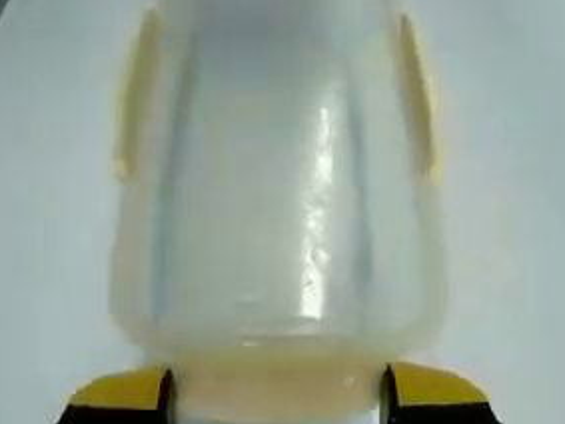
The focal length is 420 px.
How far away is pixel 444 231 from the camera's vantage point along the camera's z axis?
0.233m

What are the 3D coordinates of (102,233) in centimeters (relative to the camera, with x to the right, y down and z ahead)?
(-9.7, 1.3, 21.4)

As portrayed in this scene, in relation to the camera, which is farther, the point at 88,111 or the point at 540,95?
the point at 540,95

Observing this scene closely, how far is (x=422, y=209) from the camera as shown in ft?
0.740

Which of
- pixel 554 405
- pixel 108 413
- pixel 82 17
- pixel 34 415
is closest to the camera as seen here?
pixel 108 413

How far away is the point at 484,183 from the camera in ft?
0.812

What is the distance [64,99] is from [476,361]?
0.964 ft

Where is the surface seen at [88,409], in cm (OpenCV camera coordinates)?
(-4.3, 4.6, 8.1)

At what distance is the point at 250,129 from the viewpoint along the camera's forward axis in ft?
0.650

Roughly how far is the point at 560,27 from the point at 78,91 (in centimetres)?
42.3

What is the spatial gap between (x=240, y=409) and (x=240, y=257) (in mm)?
73

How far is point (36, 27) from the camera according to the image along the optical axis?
0.257m

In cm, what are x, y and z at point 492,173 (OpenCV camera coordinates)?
(13.7, -2.3, 25.1)

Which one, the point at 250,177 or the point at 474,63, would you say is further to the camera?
the point at 474,63

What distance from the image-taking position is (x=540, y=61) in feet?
0.968

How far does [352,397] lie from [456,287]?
0.438 ft

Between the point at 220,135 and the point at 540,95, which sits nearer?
the point at 220,135

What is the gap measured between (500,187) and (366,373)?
0.188 meters

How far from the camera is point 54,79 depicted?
0.797 ft

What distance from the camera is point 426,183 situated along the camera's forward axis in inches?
9.12

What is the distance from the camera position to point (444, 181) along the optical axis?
245 mm

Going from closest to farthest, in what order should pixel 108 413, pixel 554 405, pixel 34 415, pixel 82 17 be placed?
pixel 108 413, pixel 34 415, pixel 554 405, pixel 82 17

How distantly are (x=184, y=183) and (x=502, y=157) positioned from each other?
0.673 ft
